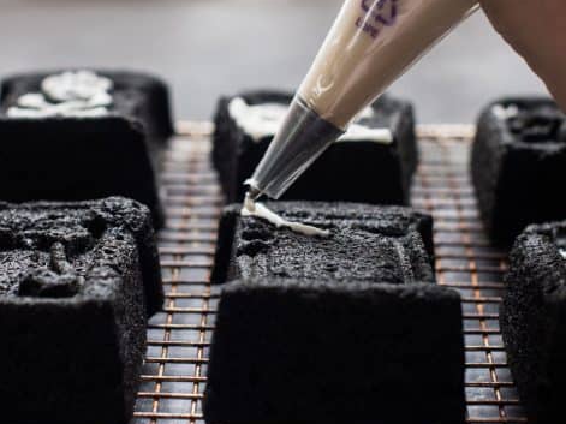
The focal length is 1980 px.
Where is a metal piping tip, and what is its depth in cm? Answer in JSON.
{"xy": [292, 150], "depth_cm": 50.6}
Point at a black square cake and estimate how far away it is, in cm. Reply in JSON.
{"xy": [17, 314], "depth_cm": 47.2}
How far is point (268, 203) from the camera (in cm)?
53.4
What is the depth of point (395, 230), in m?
0.518
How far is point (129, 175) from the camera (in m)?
0.584
